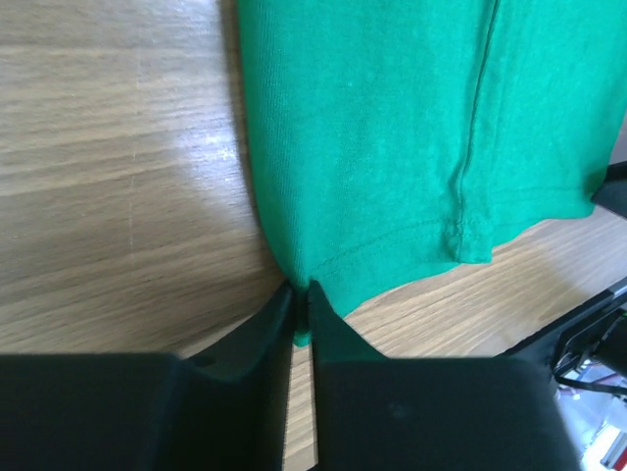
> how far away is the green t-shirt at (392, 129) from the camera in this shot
About 14.0 centimetres.
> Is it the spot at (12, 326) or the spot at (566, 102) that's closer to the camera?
Going with the spot at (12, 326).
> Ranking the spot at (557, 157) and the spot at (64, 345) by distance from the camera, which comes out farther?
It would be the spot at (557, 157).
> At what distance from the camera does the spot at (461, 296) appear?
Its depth is about 23.3 centimetres.
